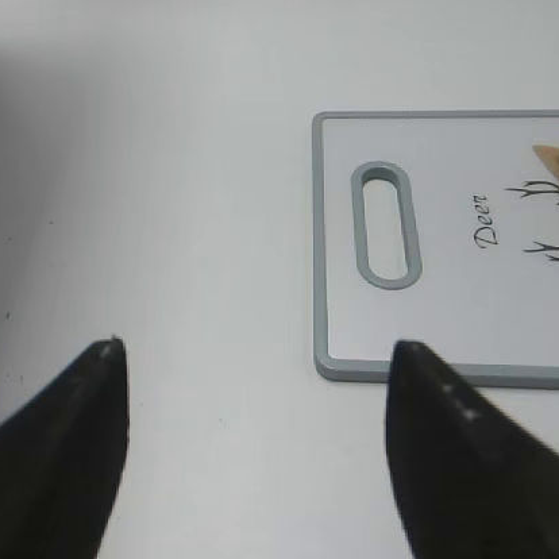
Find the left/right offset of the grey handle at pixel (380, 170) relative to the tips of the gripper.
(A) 9.5 cm to the right
(B) 9.5 cm to the left
Answer:
(A)
How far are the gripper fingertips from the board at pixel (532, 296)?
(A) 16.6 cm
(B) 33.1 cm
(C) 65.9 cm
Answer:
(B)
How far back from the lens is the grey handle?
(A) 493.0 cm
(B) 104.4 cm
(C) 48.0 cm
(D) 226.9 cm
Answer:
(C)
